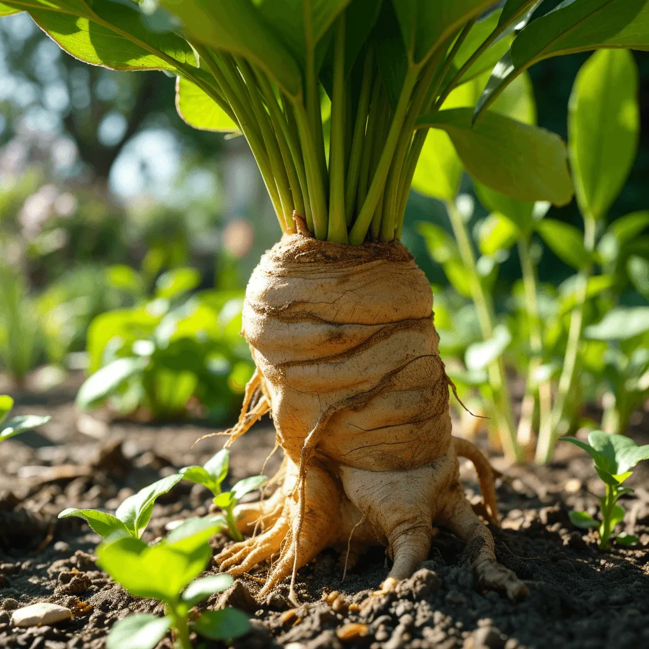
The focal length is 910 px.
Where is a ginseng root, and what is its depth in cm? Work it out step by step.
Location: (353, 416)
Edges: (317, 242), (393, 587)
Apparent span = √((393 - 317)² + (587 - 242)²) = 353 px
Real span ≈ 15.7 cm
Distance from the camera = focal length × real span / apparent span = 910 × 15.7 / 353 = 40.5 cm
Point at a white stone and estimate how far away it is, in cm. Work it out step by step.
Location: (40, 615)
Edges: (11, 618), (71, 611)
Apparent span = √((71 - 11)² + (618 - 611)²) = 60 px
Real span ≈ 2.5 cm
Distance from the camera = focal length × real span / apparent span = 910 × 2.5 / 60 = 37.9 cm
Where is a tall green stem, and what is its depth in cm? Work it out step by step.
Location: (487, 333)
Edges: (454, 205), (514, 461)
Apparent span = √((514 - 454)² + (461 - 205)²) = 263 px
Real span ≈ 19.1 cm
Distance from the camera = focal length × real span / apparent span = 910 × 19.1 / 263 = 66.1 cm
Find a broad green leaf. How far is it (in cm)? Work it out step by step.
Location: (603, 128)
Edges: (594, 217), (611, 49)
Apparent span = √((611 - 594)² + (217 - 49)²) = 169 px
Real span ≈ 11.2 cm
Distance from the camera = focal length × real span / apparent span = 910 × 11.2 / 169 = 60.3 cm
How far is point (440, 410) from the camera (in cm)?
41.2
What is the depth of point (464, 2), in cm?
35.0
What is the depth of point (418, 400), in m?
0.40
